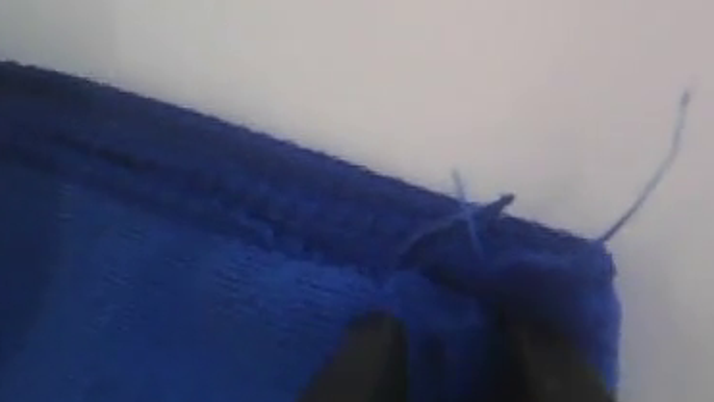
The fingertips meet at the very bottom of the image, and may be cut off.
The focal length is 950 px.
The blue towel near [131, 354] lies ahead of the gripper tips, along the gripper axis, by 19 millimeters.
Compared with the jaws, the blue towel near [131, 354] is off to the left.
